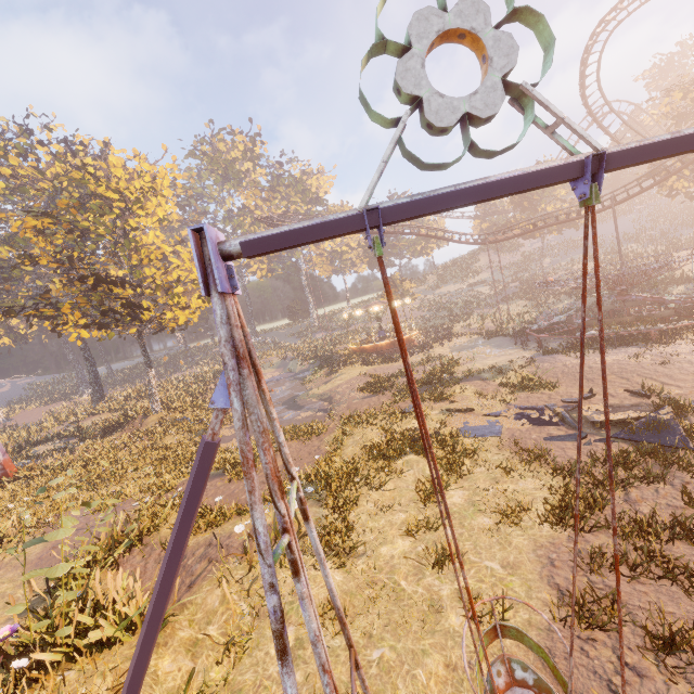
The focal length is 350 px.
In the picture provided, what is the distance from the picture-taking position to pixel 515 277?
5709 centimetres

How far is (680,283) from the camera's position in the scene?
1186 inches

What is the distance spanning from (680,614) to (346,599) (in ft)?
17.4

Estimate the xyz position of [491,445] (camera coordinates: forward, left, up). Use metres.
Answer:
(11.75, -4.90, -3.32)

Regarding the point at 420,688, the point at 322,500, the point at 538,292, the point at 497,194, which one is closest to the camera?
the point at 497,194

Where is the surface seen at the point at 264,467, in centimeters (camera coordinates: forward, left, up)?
(233, 56, -81)

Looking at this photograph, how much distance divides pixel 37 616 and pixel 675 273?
46908 millimetres

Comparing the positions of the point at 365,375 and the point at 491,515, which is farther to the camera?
the point at 365,375

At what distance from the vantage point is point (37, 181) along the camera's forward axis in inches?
1356

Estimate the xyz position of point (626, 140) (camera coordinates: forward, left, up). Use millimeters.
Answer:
(74375, -59849, 44276)

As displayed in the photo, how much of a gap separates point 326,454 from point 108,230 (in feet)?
71.8

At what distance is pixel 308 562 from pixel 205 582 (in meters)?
2.32

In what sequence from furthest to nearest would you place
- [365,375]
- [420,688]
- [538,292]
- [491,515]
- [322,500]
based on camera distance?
[538,292] > [365,375] > [322,500] > [491,515] > [420,688]

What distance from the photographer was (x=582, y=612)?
5.38m

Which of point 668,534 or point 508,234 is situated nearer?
point 668,534

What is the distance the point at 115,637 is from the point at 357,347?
3135 cm

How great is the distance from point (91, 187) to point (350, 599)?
1052 inches

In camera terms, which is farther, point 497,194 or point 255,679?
point 255,679

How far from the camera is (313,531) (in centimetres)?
312

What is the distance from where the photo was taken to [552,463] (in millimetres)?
9844

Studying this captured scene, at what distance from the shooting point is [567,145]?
2264 mm

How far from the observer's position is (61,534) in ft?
18.7

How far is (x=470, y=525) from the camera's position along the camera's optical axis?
815cm
